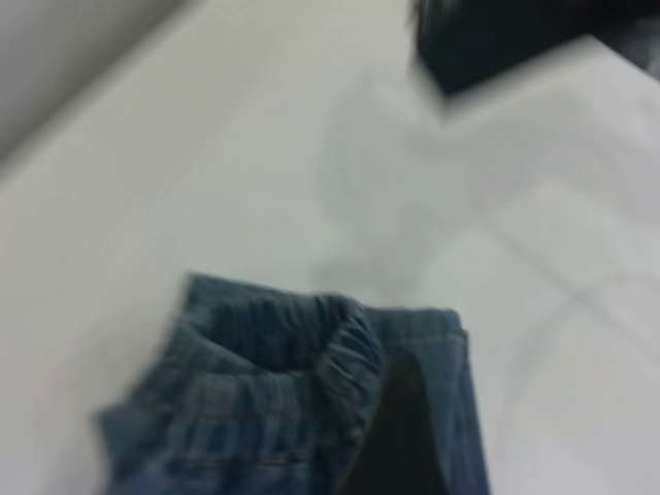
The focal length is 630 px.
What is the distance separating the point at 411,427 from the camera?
3.84 inches

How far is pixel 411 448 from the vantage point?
0.092 meters

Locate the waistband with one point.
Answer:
(310, 356)

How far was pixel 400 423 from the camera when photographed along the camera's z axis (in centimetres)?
9.9

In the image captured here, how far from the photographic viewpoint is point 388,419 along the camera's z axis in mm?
100
